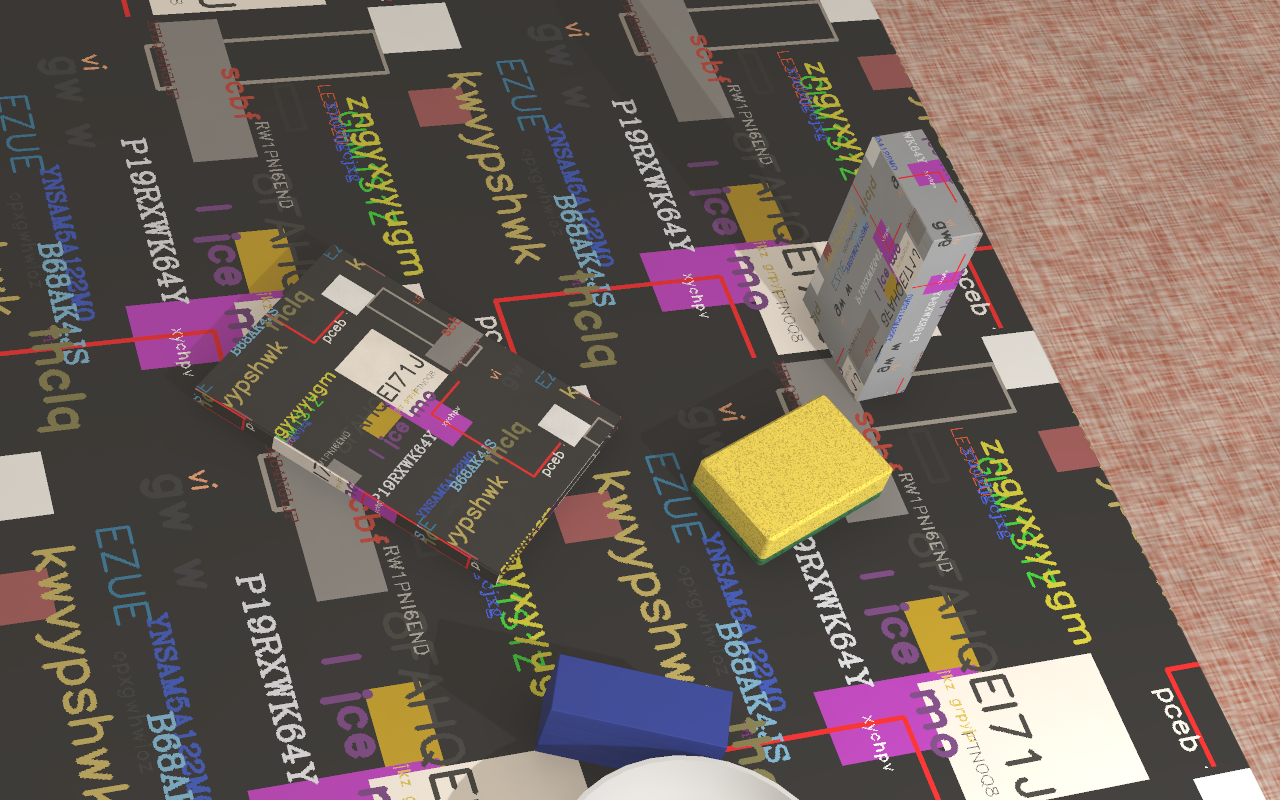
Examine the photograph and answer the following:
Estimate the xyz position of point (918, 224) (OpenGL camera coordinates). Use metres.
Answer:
(0.174, 0.110, -1.584)

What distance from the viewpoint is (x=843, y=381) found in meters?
1.71

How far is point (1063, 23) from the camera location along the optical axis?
2971 mm

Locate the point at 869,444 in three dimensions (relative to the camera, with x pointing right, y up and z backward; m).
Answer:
(0.149, -0.029, -1.639)

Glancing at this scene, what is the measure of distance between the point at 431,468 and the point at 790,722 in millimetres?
272

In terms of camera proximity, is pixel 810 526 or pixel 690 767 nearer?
pixel 690 767

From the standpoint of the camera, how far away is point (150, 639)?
57.86 inches

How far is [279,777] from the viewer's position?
1.43 m

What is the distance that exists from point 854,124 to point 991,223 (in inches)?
35.78

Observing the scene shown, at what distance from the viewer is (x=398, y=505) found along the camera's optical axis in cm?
155.1

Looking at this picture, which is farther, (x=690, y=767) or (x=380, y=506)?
(x=380, y=506)

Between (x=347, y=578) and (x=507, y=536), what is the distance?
0.10 metres

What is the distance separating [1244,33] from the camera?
3.04 meters

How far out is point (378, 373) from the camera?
1609 millimetres

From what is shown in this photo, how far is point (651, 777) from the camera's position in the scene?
4.755 feet

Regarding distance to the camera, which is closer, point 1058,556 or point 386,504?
point 386,504

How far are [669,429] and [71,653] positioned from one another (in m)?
0.42
